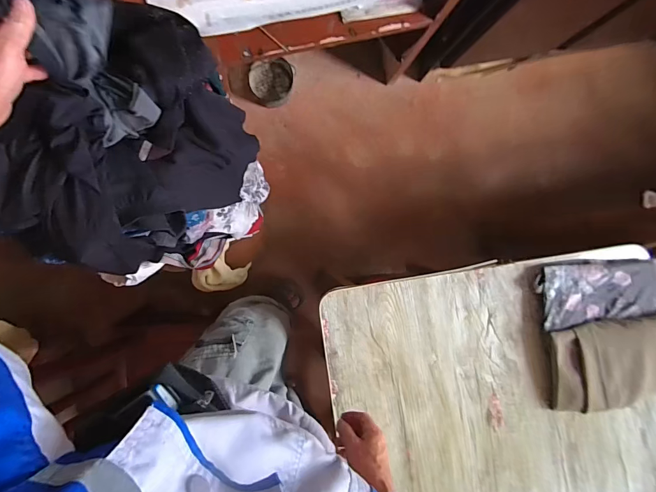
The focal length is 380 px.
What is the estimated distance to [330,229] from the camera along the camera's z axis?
1.32 meters

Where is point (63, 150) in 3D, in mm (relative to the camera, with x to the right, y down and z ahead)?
(-409, -147, 548)

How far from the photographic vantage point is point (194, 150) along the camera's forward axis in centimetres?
65.7

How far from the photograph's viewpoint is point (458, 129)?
1.48 meters

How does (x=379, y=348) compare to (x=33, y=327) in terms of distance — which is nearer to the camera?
(x=379, y=348)

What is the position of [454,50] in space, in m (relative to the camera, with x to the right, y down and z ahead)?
(0.378, -0.593, 1.180)

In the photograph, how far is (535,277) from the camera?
752mm

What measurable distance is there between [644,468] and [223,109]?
1089 millimetres

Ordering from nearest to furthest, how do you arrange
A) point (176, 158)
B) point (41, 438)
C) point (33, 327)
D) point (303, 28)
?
1. point (41, 438)
2. point (176, 158)
3. point (303, 28)
4. point (33, 327)

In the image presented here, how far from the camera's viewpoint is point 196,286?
3.028ft

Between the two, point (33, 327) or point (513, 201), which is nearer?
point (33, 327)

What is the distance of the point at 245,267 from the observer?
99.1 cm

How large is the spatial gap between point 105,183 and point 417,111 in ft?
3.75

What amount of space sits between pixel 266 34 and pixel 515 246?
1.07m

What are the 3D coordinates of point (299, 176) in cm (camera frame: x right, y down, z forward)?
(-10.2, -24.4, 132.0)

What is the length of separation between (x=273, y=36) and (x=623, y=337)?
0.95m

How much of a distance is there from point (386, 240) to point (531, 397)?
64.3cm

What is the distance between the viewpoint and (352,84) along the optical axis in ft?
4.37

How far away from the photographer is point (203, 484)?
23.2 centimetres

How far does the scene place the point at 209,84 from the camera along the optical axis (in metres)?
0.67

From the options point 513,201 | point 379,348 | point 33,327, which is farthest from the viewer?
point 513,201

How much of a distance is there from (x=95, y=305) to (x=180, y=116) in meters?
1.01
